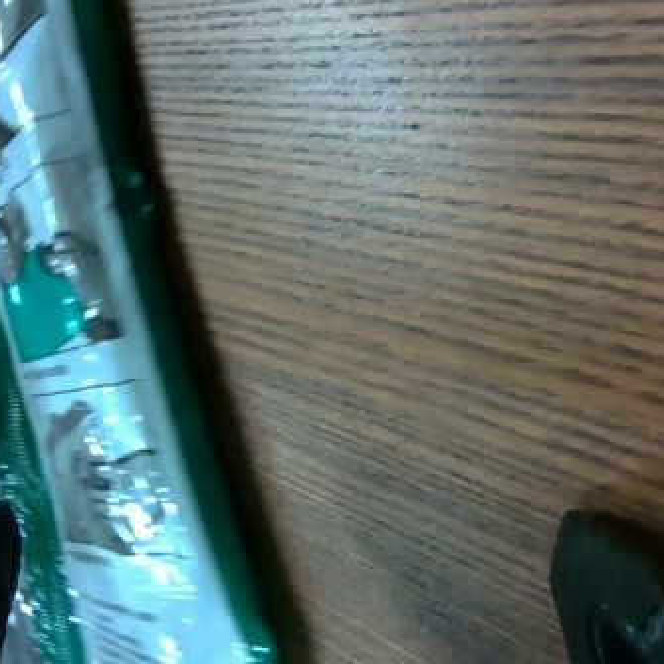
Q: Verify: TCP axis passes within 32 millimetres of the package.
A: no
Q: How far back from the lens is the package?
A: about 152 millimetres
